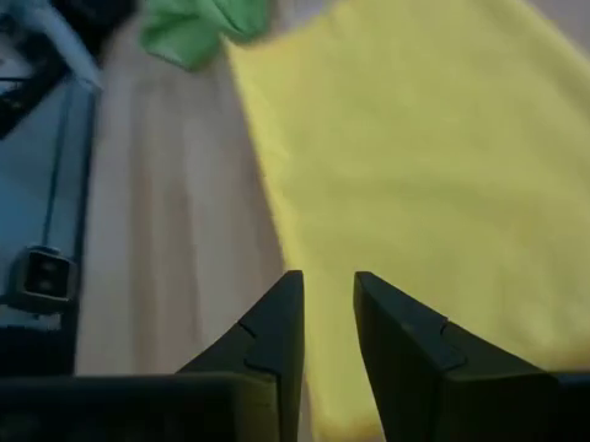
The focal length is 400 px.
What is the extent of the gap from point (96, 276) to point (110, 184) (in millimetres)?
106

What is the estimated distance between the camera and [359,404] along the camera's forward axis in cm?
19.2

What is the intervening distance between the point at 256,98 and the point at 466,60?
166mm

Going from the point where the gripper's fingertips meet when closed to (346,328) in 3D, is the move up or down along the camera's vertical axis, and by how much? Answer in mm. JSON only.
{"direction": "down", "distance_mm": 39}

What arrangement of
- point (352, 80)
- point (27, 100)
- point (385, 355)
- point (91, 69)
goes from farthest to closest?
point (27, 100) > point (91, 69) > point (352, 80) > point (385, 355)

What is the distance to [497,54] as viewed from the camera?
0.23 meters

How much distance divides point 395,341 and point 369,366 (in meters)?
0.02

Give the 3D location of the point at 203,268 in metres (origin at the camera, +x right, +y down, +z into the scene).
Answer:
(-0.067, 0.035, 0.294)

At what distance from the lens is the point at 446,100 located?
238 mm

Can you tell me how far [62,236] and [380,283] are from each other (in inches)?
16.74

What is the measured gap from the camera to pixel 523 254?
0.18 metres

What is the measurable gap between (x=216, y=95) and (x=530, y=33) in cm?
26.0

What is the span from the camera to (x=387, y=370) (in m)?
0.08

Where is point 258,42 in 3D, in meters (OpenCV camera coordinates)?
(-0.034, -0.166, 0.371)

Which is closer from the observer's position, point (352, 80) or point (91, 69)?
point (352, 80)

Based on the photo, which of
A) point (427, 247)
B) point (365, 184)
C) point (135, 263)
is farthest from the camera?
point (135, 263)

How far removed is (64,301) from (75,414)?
1.208 feet

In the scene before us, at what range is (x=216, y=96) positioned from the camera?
0.38 metres

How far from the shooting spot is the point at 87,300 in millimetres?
360

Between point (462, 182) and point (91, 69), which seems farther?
point (91, 69)

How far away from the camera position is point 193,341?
0.27m

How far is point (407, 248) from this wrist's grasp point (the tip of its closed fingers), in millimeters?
116

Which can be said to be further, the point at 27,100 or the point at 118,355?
the point at 27,100

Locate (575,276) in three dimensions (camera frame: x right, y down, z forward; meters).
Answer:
(0.120, 0.024, 0.167)

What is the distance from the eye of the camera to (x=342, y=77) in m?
0.29

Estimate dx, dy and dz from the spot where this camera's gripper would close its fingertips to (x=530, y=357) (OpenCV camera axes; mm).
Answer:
(87, 39, 56)

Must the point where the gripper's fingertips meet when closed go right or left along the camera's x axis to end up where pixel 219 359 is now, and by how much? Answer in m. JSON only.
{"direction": "left", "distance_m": 0.023}
